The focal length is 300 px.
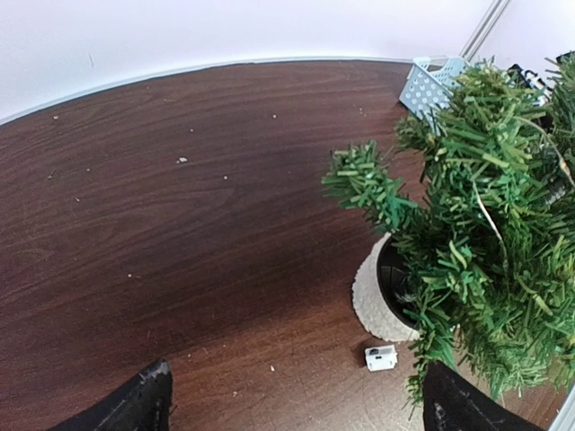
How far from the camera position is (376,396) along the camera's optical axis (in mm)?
243

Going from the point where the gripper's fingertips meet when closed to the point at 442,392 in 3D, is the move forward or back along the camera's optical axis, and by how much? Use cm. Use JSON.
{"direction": "back", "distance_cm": 1.7}

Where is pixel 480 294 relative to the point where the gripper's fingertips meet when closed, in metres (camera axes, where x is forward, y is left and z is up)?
(0.010, -0.073, 0.025)

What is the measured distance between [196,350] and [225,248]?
0.327 feet

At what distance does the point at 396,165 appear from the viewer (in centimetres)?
39.5

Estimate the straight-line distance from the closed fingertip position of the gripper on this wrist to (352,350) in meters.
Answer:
0.187

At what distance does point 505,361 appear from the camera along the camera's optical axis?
0.112 metres

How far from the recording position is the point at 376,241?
32.6cm

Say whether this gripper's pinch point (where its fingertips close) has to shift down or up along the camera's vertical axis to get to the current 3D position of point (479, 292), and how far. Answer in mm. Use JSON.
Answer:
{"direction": "up", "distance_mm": 26}

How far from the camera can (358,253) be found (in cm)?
31.3

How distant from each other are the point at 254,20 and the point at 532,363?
1.709ft

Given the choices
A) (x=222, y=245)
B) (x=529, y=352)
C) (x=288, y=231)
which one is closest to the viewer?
(x=529, y=352)

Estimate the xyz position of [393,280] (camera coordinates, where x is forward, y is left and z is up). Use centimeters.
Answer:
(26.0, -8.8, -5.0)

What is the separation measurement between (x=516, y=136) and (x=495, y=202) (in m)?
0.033

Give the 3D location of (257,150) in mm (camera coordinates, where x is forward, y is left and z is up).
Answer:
(349, 45, 89)

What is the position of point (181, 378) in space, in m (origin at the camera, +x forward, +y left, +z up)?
(0.216, 0.095, -0.127)

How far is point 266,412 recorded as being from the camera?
21.8 centimetres

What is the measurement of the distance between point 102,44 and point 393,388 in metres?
0.553

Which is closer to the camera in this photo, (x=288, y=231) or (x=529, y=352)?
(x=529, y=352)

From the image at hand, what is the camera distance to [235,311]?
0.255m

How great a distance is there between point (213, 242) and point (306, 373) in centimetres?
14.8

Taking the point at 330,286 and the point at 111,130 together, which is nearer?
the point at 330,286

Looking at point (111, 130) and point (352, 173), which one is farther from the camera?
point (111, 130)

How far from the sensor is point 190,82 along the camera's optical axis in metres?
0.385

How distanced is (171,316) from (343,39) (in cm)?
55.3

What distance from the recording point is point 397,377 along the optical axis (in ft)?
0.840

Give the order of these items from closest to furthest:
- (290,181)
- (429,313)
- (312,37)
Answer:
(429,313) → (290,181) → (312,37)
